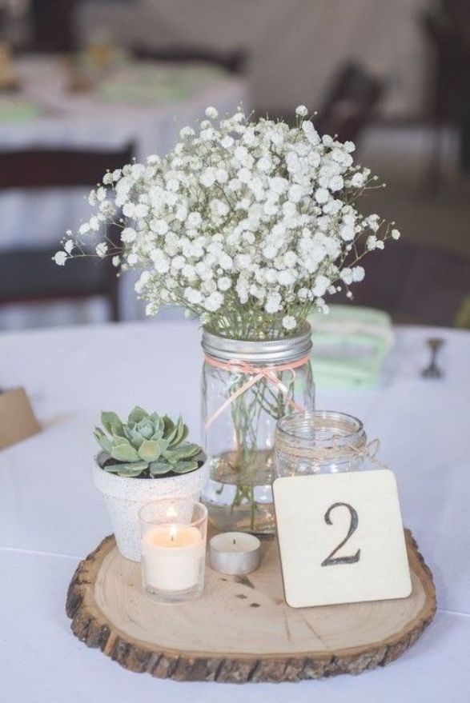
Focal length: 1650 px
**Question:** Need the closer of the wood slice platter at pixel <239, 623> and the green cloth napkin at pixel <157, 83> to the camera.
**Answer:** the wood slice platter

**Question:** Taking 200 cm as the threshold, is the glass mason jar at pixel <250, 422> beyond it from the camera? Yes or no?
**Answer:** no

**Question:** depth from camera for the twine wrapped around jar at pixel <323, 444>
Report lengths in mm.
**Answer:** 1322 mm

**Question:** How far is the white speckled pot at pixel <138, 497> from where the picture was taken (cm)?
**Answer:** 132.0 cm

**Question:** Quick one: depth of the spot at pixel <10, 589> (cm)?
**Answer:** 135.4 cm

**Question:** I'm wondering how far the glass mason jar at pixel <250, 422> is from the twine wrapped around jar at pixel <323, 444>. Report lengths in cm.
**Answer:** 10.8 cm

